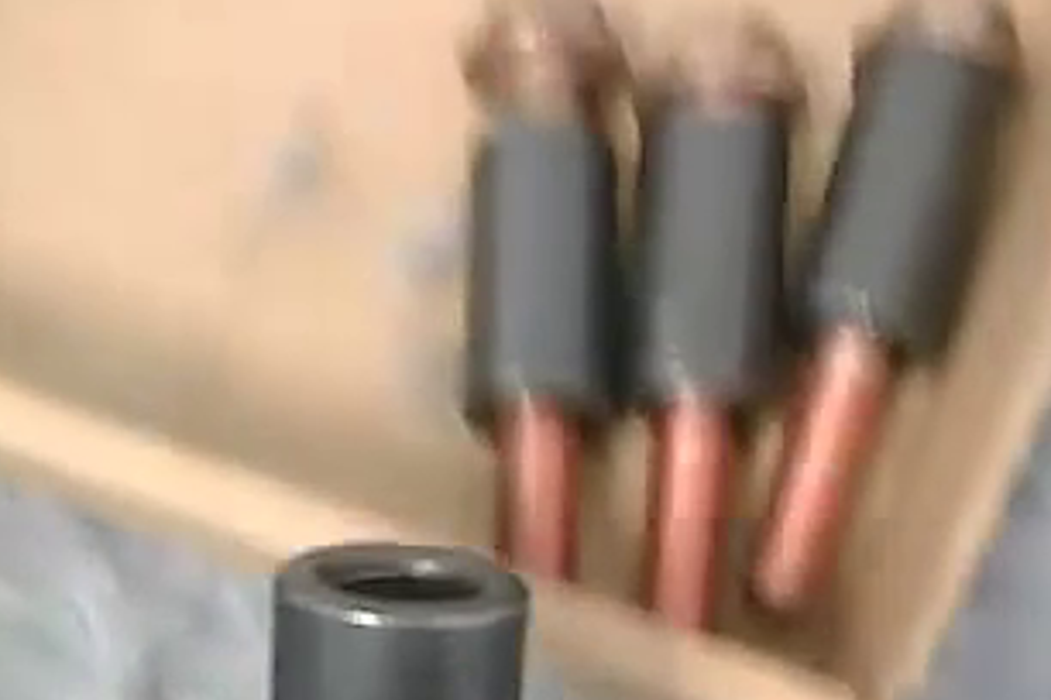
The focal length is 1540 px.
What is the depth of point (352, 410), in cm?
19.2
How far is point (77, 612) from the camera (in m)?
0.189
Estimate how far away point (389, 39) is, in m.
0.206
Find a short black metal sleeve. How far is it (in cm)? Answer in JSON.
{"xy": [915, 162], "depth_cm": 17.9}
